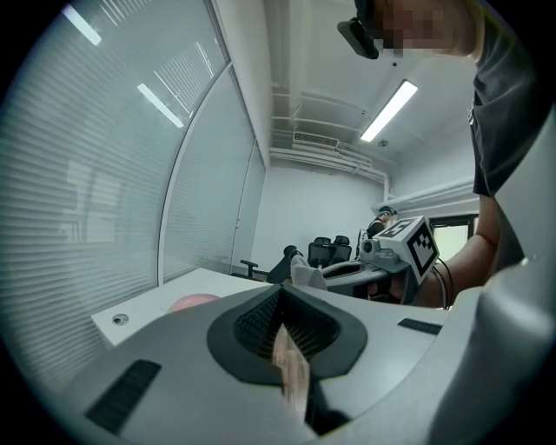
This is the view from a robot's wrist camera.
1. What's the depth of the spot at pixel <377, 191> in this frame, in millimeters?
around 2779 millimeters
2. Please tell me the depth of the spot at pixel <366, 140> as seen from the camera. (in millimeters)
around 1665 millimeters
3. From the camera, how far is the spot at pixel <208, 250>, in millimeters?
around 1004 millimeters
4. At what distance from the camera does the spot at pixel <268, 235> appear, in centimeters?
around 255.6 centimeters
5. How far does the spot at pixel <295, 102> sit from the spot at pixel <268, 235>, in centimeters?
around 248.2 centimeters
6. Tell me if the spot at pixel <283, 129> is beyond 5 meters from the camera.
nope
